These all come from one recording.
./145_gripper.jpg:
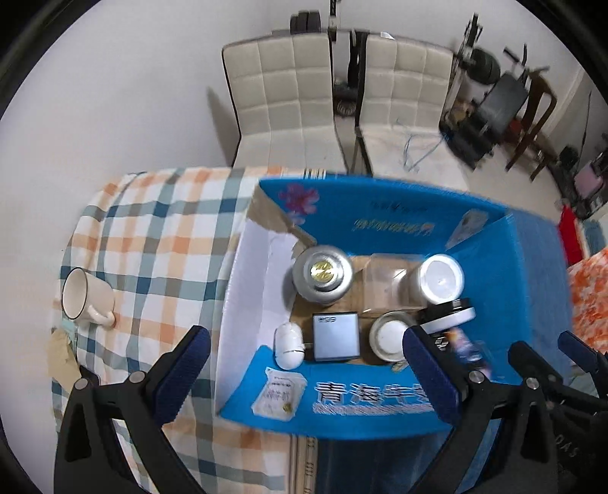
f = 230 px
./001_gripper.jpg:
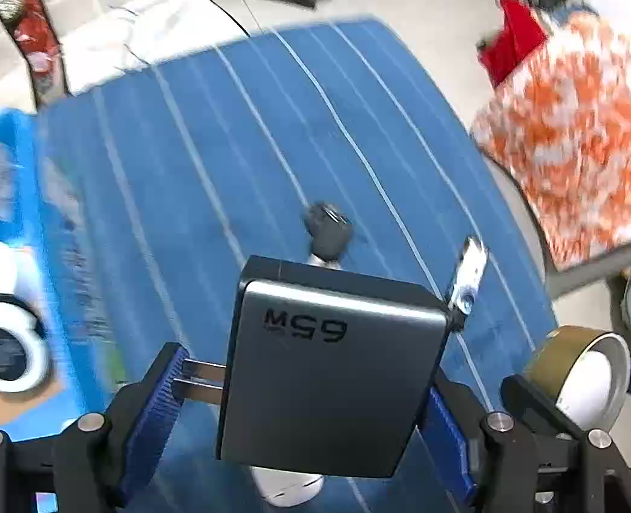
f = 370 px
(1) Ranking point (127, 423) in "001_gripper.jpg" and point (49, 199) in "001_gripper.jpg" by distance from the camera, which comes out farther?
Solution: point (49, 199) in "001_gripper.jpg"
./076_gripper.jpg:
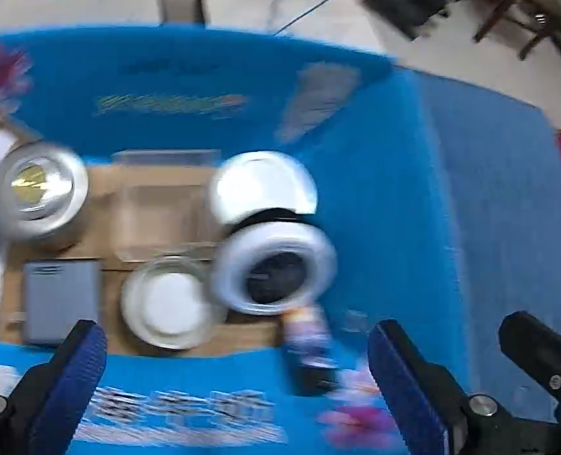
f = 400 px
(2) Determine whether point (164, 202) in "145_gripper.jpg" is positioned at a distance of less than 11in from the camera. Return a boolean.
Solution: False
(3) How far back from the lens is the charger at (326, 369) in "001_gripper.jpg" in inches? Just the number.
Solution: 3.5
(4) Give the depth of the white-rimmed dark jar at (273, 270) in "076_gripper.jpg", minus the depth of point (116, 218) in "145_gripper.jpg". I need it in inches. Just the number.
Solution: -4.0
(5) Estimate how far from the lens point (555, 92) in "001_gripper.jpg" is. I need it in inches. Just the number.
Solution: 20.6
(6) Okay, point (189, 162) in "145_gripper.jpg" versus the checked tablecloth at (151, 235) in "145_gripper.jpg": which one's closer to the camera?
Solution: checked tablecloth at (151, 235) in "145_gripper.jpg"
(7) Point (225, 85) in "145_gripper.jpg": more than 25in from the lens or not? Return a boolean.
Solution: True
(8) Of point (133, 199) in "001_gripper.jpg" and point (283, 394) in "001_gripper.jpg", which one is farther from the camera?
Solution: point (133, 199) in "001_gripper.jpg"
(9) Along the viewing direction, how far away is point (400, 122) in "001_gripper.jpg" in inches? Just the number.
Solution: 13.9
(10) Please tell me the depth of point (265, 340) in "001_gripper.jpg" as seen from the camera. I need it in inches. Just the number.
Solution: 3.4
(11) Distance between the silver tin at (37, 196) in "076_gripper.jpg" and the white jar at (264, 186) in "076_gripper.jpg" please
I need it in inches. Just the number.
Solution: 6.1
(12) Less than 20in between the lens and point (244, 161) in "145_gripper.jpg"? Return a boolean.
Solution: False
